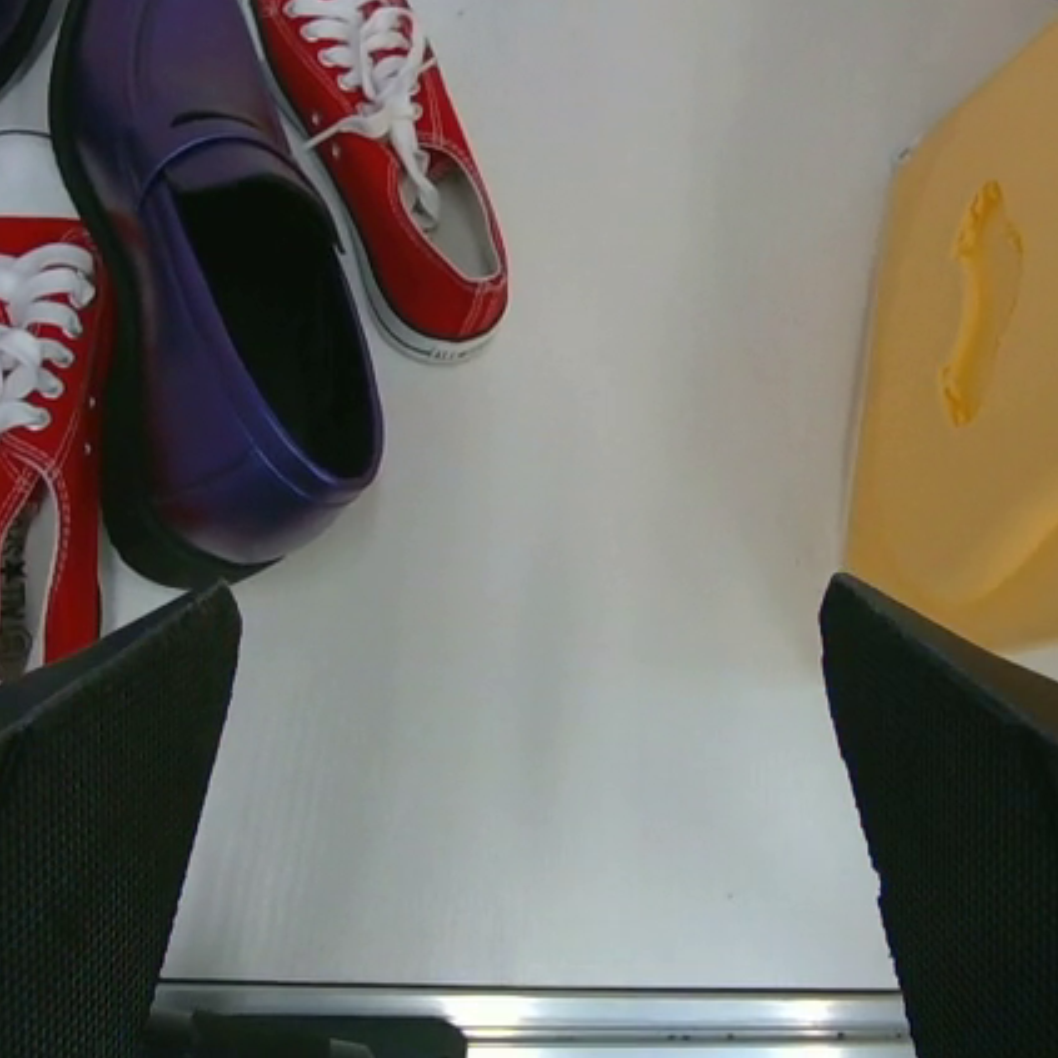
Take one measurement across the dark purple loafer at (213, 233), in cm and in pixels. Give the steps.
True size ~ 9.5 cm
Endpoints: (100, 249), (328, 217)
Apparent size = sqrt((328 - 100)**2 + (249 - 217)**2) = 230 px
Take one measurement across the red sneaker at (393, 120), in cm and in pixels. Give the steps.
True size ~ 6.7 cm
Endpoints: (321, 153), (447, 97)
Apparent size = sqrt((447 - 321)**2 + (153 - 97)**2) = 138 px
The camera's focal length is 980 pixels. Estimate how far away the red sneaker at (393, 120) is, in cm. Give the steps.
Depth = focal length * true size / apparent size = 980 * 6.7 / 138 = 47.6 cm
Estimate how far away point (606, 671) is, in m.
0.46
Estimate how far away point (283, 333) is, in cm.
37.4
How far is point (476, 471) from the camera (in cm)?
47.1
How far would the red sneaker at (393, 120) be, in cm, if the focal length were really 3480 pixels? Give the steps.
Depth = focal length * true size / apparent size = 3480 * 6.7 / 138 = 169.0 cm
